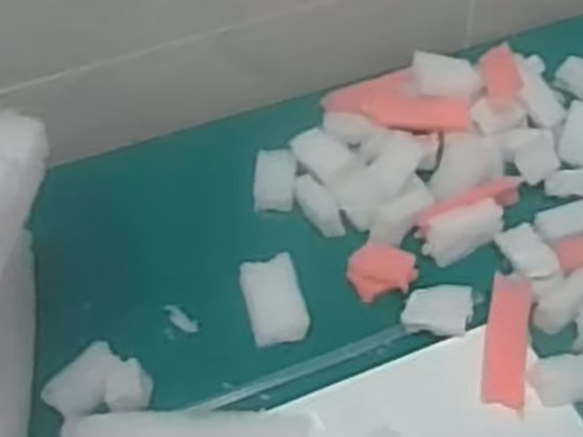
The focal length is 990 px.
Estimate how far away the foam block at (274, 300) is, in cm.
66.0
